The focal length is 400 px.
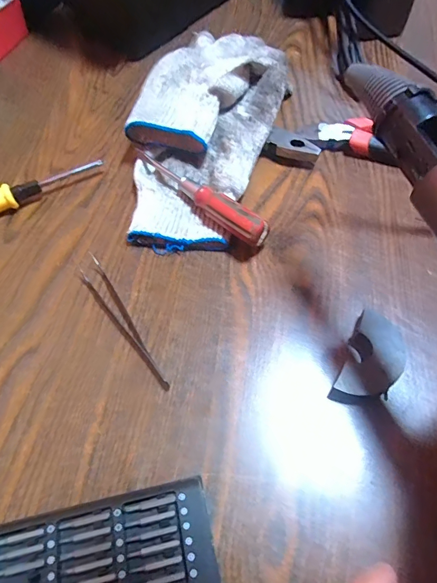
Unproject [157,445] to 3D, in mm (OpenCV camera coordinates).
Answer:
(-37, 94, 243)

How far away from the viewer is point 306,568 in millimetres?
211

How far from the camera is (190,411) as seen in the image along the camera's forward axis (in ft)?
0.83

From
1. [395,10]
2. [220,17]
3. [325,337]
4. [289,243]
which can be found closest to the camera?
[325,337]

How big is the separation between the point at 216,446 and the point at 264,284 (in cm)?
11.8

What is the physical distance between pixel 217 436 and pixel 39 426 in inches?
4.40

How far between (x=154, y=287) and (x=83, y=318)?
0.182 feet

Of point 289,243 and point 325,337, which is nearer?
point 325,337

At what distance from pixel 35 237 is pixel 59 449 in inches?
6.66

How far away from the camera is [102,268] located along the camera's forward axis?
1.000 feet

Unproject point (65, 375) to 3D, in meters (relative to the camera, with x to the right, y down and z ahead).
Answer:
(-0.102, 0.056, 0.265)

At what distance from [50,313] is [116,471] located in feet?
0.40

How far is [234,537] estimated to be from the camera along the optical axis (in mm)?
219

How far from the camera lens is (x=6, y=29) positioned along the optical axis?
431mm

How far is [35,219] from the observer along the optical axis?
1.082 ft

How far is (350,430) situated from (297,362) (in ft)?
0.17

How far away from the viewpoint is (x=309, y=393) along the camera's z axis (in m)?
0.26

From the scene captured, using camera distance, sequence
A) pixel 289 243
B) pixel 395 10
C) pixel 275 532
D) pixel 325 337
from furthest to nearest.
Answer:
pixel 395 10, pixel 289 243, pixel 325 337, pixel 275 532

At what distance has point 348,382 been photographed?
247mm

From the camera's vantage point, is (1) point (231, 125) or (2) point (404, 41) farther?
(2) point (404, 41)

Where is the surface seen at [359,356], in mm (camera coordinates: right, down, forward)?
(95, 44, 269)

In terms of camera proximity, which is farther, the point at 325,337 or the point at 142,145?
the point at 142,145

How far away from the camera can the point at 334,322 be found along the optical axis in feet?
0.93
